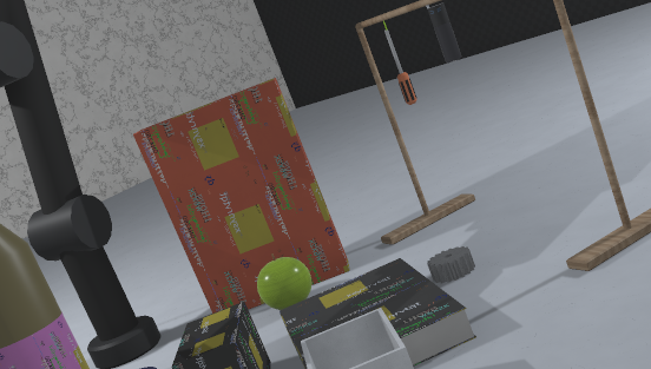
depth of the surface at (x=120, y=361)	113 cm
depth of the surface at (x=223, y=328)	85 cm
depth of the bottle near (x=20, y=338)	79 cm
depth of the battery near (x=445, y=33)	101 cm
depth of the surface at (x=232, y=237)	114 cm
